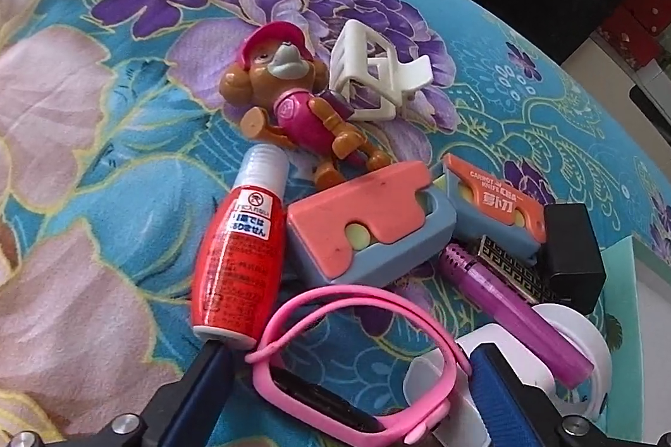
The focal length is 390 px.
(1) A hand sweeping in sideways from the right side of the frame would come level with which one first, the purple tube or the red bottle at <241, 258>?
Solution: The purple tube
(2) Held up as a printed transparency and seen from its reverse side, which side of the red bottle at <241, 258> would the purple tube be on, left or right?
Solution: Left
